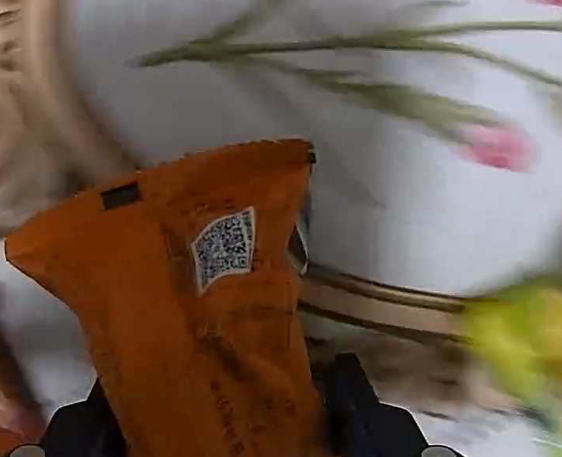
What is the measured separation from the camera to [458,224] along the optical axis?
116 millimetres

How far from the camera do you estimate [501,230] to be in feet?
0.38

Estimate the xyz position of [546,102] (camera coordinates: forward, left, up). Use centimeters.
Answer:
(10.7, -6.8, 3.2)

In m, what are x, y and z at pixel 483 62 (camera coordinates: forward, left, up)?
(0.107, -0.051, 0.040)

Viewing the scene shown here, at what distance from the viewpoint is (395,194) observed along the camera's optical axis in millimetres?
118

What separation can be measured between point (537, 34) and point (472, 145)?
0.04 meters

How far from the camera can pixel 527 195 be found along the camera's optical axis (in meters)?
0.11

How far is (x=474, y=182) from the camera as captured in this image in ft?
0.37

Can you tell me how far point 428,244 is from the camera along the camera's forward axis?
0.390ft

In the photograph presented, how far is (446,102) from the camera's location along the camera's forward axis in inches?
4.36

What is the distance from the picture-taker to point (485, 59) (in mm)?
106
